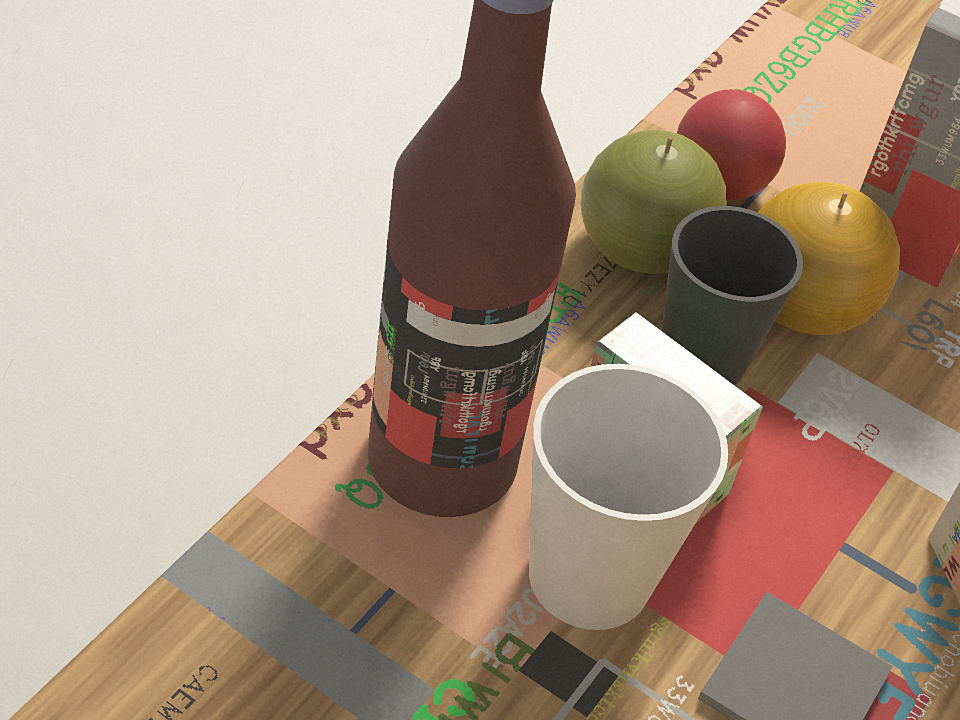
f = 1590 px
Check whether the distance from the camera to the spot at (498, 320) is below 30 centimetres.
no
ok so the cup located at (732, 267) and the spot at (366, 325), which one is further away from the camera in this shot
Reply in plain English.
The farther one is the spot at (366, 325).
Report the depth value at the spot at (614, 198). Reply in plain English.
It's about 85.0 centimetres away.
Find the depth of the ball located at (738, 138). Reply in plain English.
89.6 centimetres, roughly.
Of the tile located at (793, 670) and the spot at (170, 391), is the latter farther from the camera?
yes
